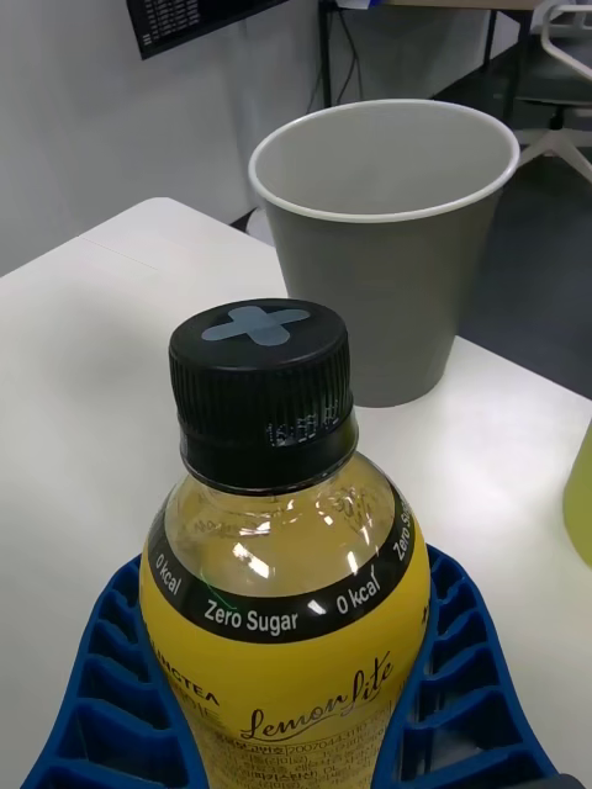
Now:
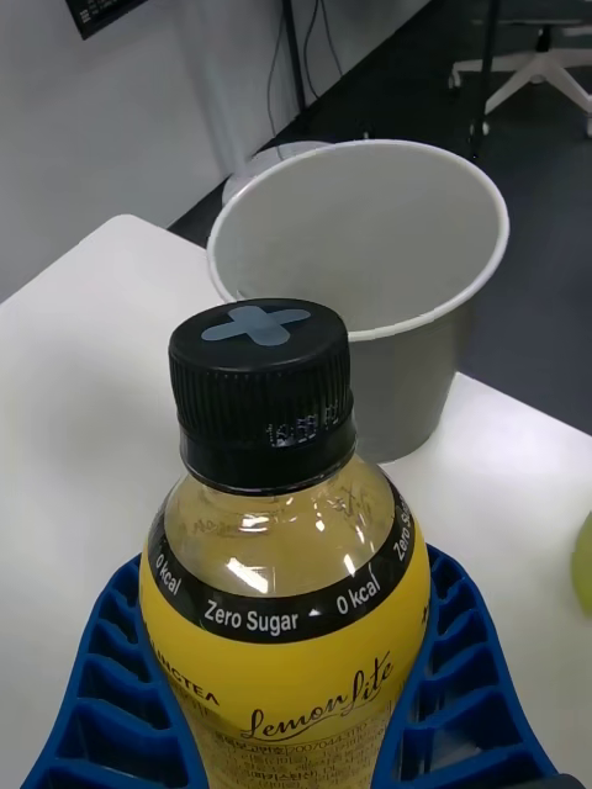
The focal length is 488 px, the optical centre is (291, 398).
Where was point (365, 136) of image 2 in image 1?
hidden
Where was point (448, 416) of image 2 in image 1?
[450, 372]
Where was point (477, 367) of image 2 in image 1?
hidden
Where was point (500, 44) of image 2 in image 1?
[516, 119]
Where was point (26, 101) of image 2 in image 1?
[78, 108]
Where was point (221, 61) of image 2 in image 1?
[260, 101]
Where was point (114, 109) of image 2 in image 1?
[156, 127]
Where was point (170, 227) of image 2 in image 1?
hidden
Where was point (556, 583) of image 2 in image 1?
[546, 518]
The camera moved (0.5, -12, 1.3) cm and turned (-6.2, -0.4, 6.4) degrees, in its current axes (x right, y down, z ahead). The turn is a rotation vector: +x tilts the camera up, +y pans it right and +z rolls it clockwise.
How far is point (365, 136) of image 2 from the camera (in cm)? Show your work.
Match in image 1: hidden, so can't triangulate
Depth ≈ 207.6 cm
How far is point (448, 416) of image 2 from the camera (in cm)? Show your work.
Match in image 1: (450, 372)
Lens distortion: small
Corrected for the turn = (450, 372) rotated by (6.2, 0.4, -6.4) degrees = (449, 300)
Parallax in y = 300 - 416 = -116 px
Pixels from centre = 300 - 398 = -98 px
Depth = (focal length · move down - pixels from centre · move ahead) / parallax = (488 · (-12) - (-98) · 1.3) / (-116) = (-5856 - (-127.4)) / (-116) = -5728.6 / (-116) = 49.4 cm
